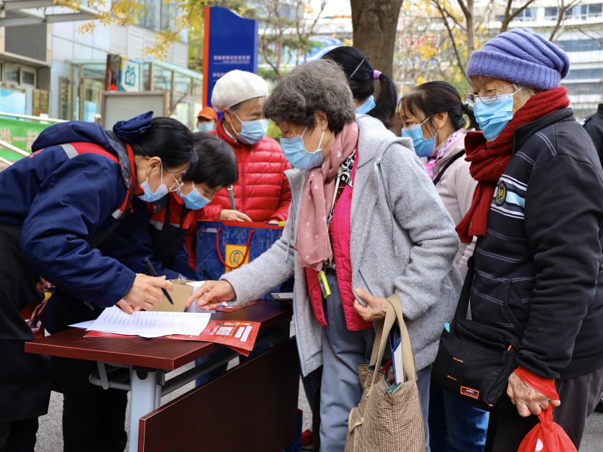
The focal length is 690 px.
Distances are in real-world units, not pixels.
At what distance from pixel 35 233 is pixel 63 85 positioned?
19609mm

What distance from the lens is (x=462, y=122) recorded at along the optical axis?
3351mm

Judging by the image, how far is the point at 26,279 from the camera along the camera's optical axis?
2.26 metres

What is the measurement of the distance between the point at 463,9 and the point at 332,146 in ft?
25.8

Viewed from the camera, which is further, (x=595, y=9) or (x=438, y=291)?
(x=595, y=9)

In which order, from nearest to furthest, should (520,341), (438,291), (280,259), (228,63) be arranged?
(520,341)
(438,291)
(280,259)
(228,63)

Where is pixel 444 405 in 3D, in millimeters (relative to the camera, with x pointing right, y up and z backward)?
(578, -730, -2835)

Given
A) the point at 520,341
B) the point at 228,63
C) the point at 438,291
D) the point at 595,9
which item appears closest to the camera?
the point at 520,341

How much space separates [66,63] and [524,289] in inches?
810

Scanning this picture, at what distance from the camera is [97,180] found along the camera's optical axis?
2.22 metres

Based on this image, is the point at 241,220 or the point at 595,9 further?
the point at 595,9

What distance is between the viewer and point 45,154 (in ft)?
7.39

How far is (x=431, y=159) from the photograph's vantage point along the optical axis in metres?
3.57

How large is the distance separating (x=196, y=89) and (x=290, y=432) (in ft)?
74.7

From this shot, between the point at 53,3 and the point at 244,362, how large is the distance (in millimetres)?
13339

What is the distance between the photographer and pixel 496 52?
6.80 feet

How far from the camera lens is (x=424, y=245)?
2.25 meters

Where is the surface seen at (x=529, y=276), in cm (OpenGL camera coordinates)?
(62, -14, -193)

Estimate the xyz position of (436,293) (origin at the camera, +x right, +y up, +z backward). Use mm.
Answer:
(437, -220, -2263)

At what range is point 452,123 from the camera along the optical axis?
329 centimetres

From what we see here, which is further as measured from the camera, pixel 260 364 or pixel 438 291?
pixel 260 364

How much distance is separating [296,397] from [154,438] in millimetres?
1310

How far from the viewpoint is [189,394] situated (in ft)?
7.28
